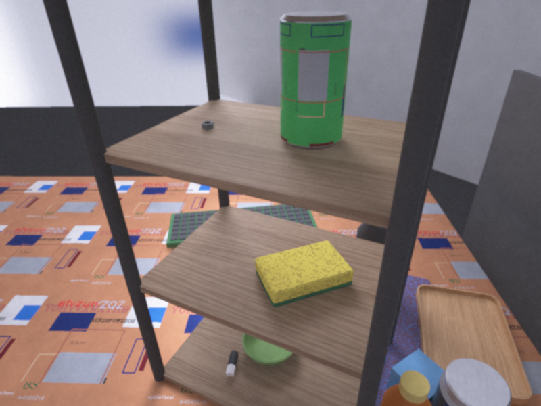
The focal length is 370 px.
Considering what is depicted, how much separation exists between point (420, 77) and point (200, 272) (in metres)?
0.373

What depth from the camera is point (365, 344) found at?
391 millimetres

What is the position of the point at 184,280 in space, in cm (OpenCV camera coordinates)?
(-11.1, 10.1, 48.0)

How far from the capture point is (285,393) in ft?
1.764

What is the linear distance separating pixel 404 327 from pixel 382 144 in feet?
1.310

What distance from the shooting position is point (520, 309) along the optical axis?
94.7 centimetres

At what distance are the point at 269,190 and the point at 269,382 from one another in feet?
1.221

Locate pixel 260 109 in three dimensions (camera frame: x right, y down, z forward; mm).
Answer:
(-14, -125, 497)

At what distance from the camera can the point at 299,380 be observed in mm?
554

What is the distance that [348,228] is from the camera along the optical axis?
908mm

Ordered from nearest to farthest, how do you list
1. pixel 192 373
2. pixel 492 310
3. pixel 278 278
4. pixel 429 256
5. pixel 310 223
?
pixel 278 278, pixel 192 373, pixel 492 310, pixel 429 256, pixel 310 223

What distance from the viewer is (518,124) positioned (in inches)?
37.69

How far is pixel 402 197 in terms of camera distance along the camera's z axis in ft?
0.809

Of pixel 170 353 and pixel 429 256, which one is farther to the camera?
pixel 429 256

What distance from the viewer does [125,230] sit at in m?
0.429

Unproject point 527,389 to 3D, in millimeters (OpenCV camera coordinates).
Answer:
(373, 271, 538)

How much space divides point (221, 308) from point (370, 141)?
256 millimetres

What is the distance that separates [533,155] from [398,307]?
613 millimetres

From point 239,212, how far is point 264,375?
0.846 feet

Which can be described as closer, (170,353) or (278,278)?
(278,278)

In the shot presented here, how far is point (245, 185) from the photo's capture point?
0.314 m

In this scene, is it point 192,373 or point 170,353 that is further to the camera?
point 170,353

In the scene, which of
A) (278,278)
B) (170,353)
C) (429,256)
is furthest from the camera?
(429,256)
